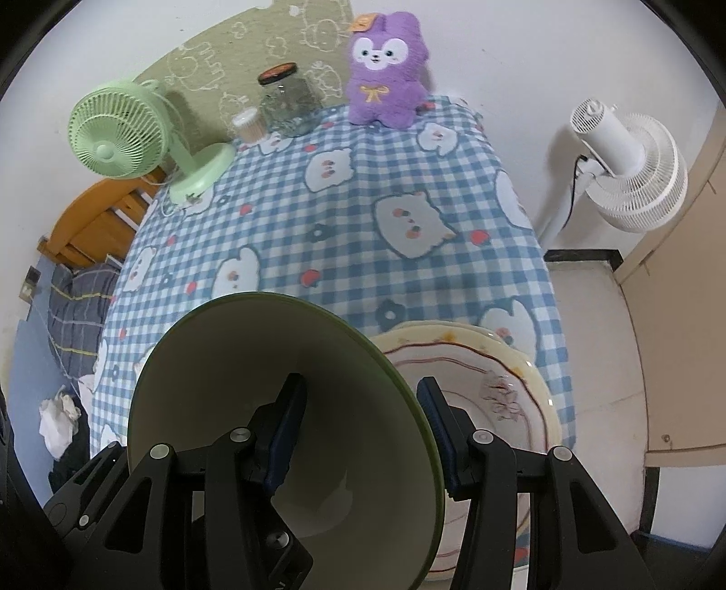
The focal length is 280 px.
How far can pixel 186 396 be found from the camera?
0.108 metres

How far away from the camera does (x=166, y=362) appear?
0.320 feet

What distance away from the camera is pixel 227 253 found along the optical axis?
35.0 centimetres

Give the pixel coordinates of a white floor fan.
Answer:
(630,168)

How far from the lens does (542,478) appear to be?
0.197ft

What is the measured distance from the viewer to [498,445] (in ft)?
0.226

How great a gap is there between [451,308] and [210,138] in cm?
62.6

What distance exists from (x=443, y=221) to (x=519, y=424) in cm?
22.8

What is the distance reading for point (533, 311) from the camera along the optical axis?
0.239 meters

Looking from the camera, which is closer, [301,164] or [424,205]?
[424,205]

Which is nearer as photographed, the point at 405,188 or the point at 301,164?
the point at 405,188

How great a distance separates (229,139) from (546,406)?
0.716 m

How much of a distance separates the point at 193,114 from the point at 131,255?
1.086 ft

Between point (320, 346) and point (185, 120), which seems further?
point (185, 120)

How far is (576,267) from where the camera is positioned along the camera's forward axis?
3.111 ft

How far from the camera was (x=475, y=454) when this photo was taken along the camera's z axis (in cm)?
7.0

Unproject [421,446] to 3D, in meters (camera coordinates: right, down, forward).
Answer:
(0.016, 0.035, 0.065)

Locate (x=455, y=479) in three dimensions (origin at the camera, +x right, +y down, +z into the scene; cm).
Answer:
(2.6, 4.6, 6.4)
